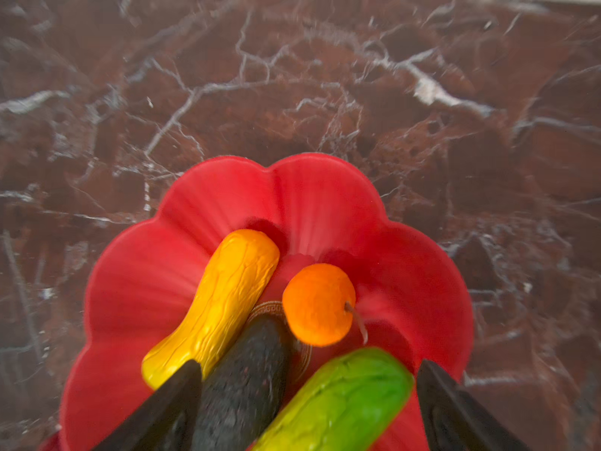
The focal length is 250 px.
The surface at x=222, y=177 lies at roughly 187 millimetres from the camera.
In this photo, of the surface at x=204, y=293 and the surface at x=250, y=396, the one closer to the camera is the surface at x=250, y=396.
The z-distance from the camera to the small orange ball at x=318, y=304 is 157 millimetres.
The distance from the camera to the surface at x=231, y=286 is 170 millimetres.
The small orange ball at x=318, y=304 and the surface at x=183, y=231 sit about 115 millimetres from each other.
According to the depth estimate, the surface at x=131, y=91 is 287 millimetres from the camera.
